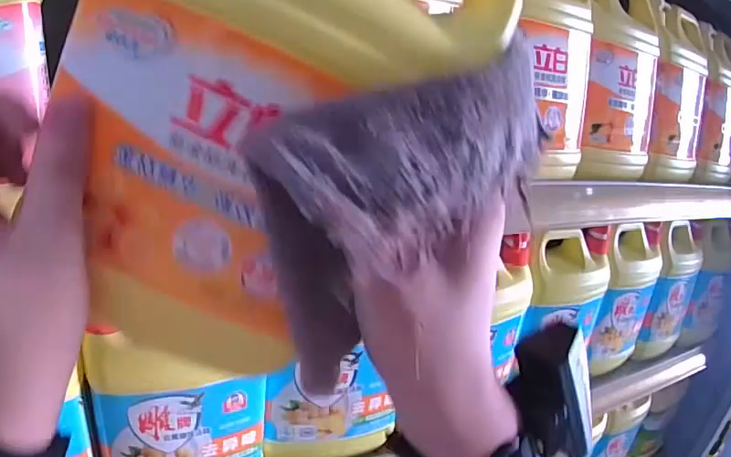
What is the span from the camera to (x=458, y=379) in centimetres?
21.3

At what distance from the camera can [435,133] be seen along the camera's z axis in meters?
0.169

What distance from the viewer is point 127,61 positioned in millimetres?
171

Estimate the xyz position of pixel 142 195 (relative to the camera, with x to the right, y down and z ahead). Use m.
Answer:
(-0.080, -0.013, 0.193)

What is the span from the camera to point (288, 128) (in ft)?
0.519

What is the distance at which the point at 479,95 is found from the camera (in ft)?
0.570

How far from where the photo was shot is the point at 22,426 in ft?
0.592

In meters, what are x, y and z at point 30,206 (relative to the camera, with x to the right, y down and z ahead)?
(-0.113, -0.011, 0.168)

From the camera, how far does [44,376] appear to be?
7.20 inches

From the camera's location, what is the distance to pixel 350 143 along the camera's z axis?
0.529ft

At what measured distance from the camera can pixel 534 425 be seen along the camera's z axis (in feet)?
0.819
